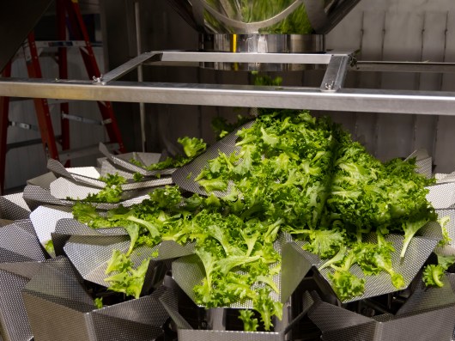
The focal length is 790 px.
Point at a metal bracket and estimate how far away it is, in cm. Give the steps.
Location: (127, 67)
Opposite edges: (93, 82), (159, 52)
Size in pixels = sqrt((159 - 93)^2 + (82 - 52)^2) = 72 px
Real size ≈ 19.2 cm
Distance = focal length * real size / size in pixels = 790 * 19.2 / 72 = 210.7 cm
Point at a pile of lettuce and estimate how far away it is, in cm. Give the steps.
Location: (272, 203)
Opposite edges: (76, 218), (432, 182)
Size in pixels = sqrt((432 - 76)^2 + (218 - 182)^2) = 358 px
Real size ≈ 104.4 cm
Distance = focal length * real size / size in pixels = 790 * 104.4 / 358 = 230.4 cm
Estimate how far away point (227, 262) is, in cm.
213.1
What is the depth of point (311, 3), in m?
2.162
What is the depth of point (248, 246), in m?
2.198
